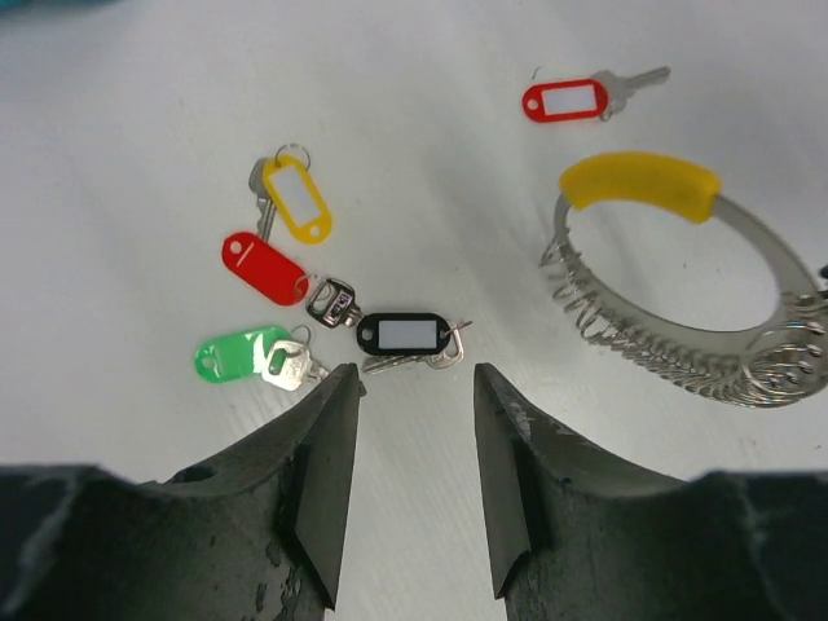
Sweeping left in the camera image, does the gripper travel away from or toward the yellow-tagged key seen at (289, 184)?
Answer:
toward
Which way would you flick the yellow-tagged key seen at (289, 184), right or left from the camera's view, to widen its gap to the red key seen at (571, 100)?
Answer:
left
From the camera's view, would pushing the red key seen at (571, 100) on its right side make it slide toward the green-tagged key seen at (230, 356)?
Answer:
yes
